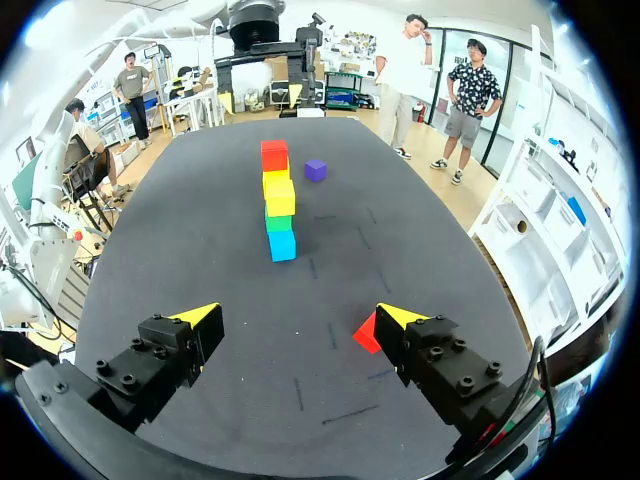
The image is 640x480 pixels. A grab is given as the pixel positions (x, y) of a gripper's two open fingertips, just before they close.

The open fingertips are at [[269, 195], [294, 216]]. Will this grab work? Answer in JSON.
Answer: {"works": false, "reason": "finger_hits_object"}

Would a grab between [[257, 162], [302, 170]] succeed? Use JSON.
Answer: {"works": true}

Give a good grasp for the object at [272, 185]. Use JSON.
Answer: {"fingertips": [[255, 205], [305, 199]]}

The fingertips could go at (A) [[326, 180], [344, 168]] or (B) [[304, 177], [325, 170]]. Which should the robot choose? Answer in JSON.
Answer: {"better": "B", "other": "slips"}

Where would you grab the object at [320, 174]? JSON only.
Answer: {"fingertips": [[299, 179], [330, 169]]}

